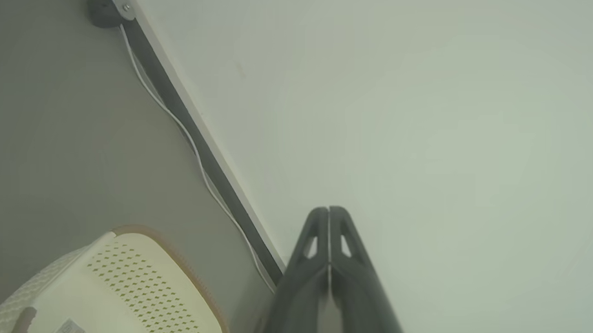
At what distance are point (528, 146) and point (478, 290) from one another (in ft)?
1.474

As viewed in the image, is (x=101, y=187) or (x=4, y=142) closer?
(x=4, y=142)

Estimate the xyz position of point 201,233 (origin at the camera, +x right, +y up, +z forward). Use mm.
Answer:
(-225, -163, 775)

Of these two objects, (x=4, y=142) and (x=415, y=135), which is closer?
(x=4, y=142)

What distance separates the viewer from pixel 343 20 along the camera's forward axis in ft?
2.065

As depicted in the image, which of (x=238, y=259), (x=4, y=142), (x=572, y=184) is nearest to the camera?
(x=4, y=142)

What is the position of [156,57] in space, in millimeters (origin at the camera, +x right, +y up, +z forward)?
(-308, 242, 755)

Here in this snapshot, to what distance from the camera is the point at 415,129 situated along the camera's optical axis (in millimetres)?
683

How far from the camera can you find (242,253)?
0.899 metres

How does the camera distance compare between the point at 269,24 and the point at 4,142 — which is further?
the point at 269,24

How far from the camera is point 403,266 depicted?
33.73 inches

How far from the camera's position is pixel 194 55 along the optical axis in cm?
74.6

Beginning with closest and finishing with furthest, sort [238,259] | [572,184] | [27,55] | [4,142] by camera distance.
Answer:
[4,142] < [27,55] < [572,184] < [238,259]

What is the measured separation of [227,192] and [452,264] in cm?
65.4

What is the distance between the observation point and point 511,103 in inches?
23.92

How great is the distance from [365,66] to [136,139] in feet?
1.625

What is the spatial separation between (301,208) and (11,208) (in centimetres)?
57.4

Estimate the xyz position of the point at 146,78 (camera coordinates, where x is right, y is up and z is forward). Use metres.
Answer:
(-0.337, 0.199, 0.768)

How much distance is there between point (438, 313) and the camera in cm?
90.4

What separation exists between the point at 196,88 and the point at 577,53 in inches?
31.52

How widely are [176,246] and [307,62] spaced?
48.0 cm

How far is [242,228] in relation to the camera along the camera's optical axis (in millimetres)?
925

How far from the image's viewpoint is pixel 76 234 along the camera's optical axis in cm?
51.5
